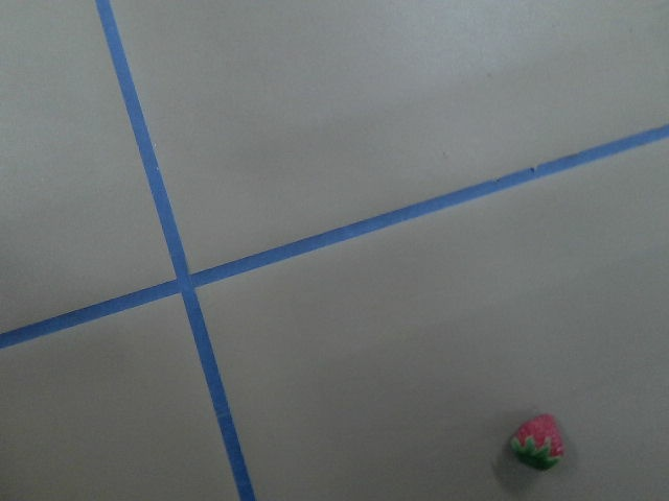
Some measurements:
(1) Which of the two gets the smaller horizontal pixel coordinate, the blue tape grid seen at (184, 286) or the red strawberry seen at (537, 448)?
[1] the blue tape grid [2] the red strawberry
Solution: 1
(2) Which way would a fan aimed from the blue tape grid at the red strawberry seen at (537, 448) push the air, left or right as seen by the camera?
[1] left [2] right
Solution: 2
